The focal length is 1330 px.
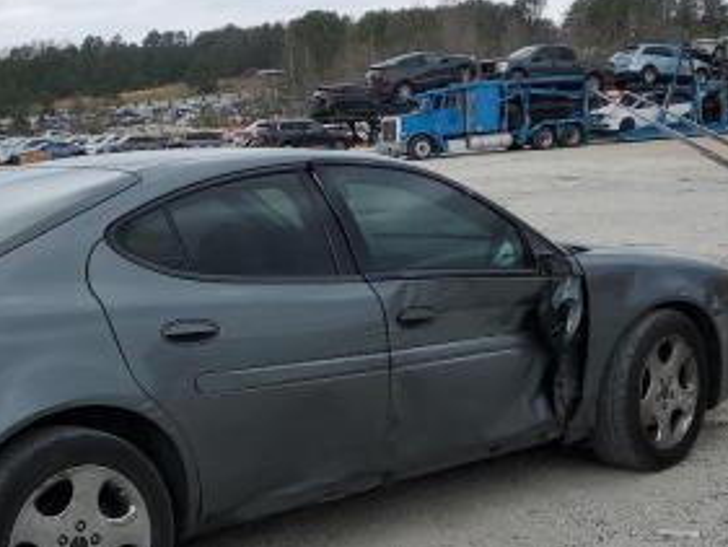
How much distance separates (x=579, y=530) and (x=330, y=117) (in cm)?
4905

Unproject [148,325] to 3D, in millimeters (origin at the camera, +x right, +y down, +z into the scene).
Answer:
(-651, 155, 4012)

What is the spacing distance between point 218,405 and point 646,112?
36.4 metres

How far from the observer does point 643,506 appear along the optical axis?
5250mm

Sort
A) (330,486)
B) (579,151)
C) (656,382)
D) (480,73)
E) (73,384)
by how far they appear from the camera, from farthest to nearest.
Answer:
(480,73) > (579,151) > (656,382) > (330,486) > (73,384)

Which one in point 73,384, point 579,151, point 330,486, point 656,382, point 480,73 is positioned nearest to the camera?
point 73,384

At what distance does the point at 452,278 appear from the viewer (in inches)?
195

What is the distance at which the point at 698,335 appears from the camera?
19.5 feet

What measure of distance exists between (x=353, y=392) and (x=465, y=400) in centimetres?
57

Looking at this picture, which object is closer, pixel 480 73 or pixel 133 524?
pixel 133 524

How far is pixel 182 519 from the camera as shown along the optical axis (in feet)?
13.4

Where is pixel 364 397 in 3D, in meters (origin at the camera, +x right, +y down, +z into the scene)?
(0.00, 0.42, 4.56)

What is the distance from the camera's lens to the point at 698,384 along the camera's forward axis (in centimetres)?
591

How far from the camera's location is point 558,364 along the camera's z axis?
5341 mm

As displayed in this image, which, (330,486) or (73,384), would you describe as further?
(330,486)

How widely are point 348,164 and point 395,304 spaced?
1.81ft

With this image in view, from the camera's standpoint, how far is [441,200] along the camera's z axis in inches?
204

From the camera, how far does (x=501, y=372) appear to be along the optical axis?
507cm

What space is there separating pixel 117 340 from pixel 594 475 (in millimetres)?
2501

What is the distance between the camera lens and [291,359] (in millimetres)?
4337

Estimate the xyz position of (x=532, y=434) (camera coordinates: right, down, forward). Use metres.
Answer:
(0.65, 0.63, 5.28)

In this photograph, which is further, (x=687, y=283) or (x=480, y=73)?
(x=480, y=73)

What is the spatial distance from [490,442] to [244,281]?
4.18ft
